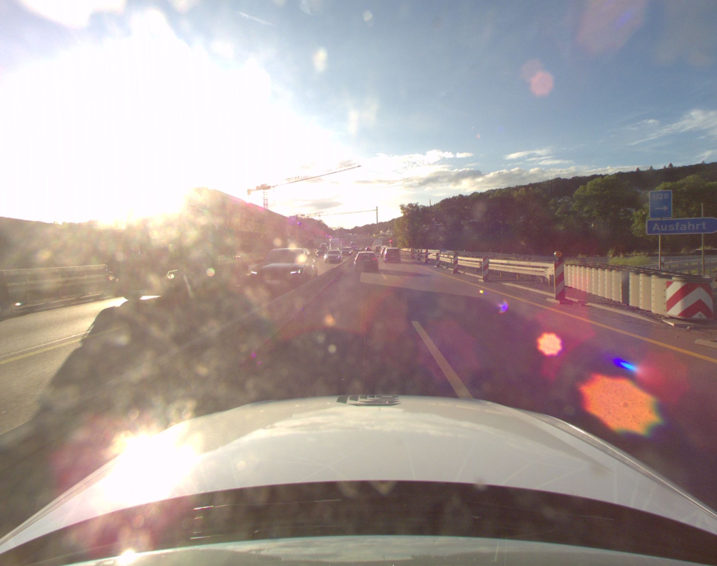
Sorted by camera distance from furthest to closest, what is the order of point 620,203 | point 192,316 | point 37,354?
1. point 620,203
2. point 192,316
3. point 37,354

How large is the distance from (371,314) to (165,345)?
450 centimetres

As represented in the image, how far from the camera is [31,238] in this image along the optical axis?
2267 centimetres

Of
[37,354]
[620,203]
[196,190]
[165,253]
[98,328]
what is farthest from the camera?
[196,190]

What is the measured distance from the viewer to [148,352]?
236 inches

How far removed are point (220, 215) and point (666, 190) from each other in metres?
15.7

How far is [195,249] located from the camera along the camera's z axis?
1280 centimetres

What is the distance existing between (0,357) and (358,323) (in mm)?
5920

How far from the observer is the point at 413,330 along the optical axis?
7.37 meters

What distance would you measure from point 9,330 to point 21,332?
0.70m

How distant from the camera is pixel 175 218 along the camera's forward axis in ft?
47.3

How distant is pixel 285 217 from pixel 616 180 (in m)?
20.2

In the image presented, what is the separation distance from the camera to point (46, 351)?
6.28 meters

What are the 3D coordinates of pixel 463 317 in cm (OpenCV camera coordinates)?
(241, 77, 871)

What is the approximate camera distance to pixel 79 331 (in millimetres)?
7840

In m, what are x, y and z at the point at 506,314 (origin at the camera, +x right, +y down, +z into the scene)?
(3.47, 0.72, 8.90)

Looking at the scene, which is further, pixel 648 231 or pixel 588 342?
pixel 648 231

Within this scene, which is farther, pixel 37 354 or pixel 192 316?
pixel 192 316

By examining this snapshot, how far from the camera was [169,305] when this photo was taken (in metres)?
11.5

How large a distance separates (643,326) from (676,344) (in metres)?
1.41

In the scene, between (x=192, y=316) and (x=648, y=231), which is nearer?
(x=192, y=316)

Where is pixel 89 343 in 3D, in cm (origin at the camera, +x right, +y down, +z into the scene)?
(-464, 101, 670)

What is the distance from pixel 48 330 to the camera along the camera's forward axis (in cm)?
796
